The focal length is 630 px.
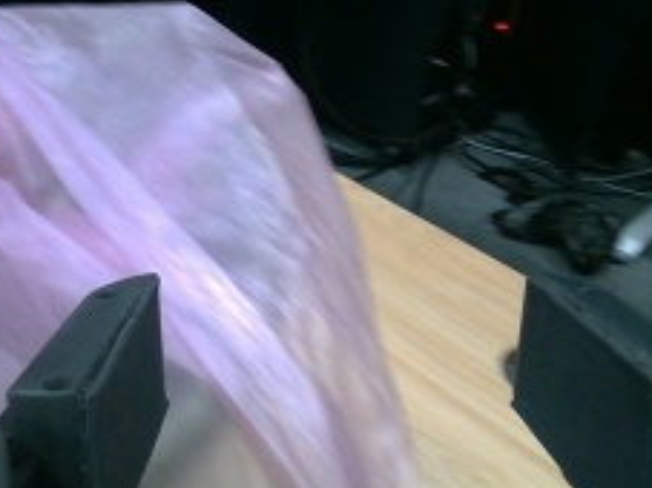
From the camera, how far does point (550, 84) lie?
183.8 centimetres

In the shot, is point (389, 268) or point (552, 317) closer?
point (552, 317)

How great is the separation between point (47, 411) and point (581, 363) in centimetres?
6.7

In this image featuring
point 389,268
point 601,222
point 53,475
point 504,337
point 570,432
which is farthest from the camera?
point 601,222

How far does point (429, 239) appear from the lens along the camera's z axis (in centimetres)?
51.0

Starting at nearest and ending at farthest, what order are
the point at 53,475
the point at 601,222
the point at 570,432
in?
the point at 53,475, the point at 570,432, the point at 601,222

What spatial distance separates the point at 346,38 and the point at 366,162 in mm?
342

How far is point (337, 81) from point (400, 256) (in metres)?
1.295

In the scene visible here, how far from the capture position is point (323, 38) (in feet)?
5.418

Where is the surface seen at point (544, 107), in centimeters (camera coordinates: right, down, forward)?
(63.2, -39.6, 188.0)

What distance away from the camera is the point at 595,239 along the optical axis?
1.566m

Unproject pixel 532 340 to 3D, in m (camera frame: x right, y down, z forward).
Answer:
(0.032, 0.015, 0.099)

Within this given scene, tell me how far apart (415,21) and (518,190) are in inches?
21.43

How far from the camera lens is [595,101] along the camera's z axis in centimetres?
164.3

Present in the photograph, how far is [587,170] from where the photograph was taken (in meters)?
1.904

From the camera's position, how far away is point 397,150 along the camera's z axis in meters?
1.825

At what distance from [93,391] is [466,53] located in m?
1.993

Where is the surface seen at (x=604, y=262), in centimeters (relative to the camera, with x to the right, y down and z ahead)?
(68.9, 4.8, 159.2)

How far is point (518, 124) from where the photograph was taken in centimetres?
202.8

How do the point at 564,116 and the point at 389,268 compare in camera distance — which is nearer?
the point at 389,268

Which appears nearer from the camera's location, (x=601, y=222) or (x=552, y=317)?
(x=552, y=317)

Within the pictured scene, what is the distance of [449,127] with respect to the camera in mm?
1924

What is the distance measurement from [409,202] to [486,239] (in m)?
0.231
